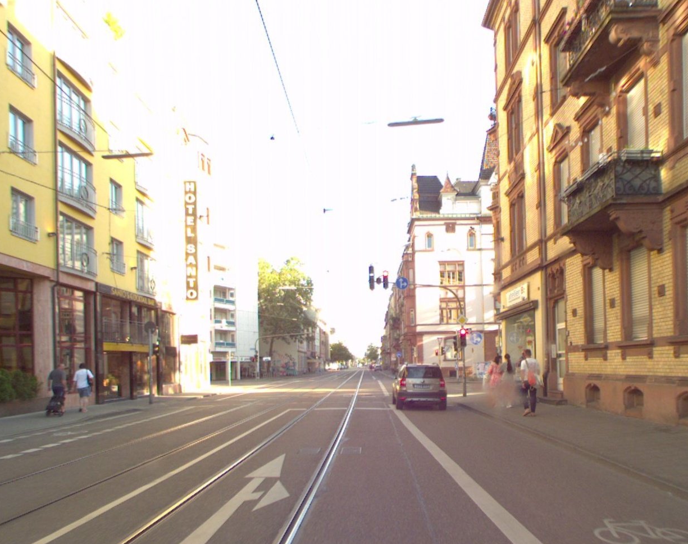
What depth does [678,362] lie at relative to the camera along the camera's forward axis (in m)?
10.3

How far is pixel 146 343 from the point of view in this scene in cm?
2821

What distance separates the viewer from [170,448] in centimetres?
949

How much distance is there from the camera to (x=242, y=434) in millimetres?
11592

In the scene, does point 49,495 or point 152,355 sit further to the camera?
point 152,355

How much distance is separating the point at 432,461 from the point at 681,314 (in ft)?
20.4

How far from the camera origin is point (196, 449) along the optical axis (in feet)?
30.2

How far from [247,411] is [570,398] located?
10351 millimetres

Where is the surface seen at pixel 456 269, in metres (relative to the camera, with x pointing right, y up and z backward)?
(12.19, 0.06, -58.78)

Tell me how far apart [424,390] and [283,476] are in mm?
12055

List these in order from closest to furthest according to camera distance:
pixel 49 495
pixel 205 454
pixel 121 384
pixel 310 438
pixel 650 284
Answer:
pixel 49 495 → pixel 205 454 → pixel 310 438 → pixel 650 284 → pixel 121 384

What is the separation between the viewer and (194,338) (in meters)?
34.8

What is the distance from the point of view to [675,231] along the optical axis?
10.9m

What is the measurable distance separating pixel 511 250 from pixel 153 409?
15352 mm

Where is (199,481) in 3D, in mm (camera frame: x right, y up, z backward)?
(-1831, -2639, -6685)

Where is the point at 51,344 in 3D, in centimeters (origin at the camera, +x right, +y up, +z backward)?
(-1098, -278, -2088)

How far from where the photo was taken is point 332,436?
1115 centimetres

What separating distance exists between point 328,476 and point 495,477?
221cm

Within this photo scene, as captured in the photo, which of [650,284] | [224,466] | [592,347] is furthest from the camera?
[592,347]

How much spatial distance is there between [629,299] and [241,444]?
953 cm

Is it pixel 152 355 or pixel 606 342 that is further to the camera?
pixel 152 355

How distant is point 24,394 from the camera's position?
19.0m
